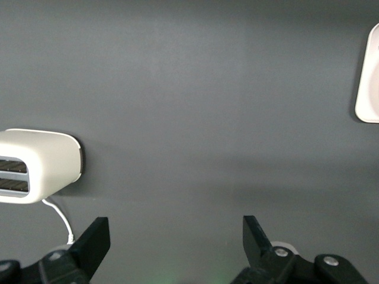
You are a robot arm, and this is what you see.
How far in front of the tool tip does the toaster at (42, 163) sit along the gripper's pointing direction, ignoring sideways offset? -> 310 mm
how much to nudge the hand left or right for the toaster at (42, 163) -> left: 301 mm
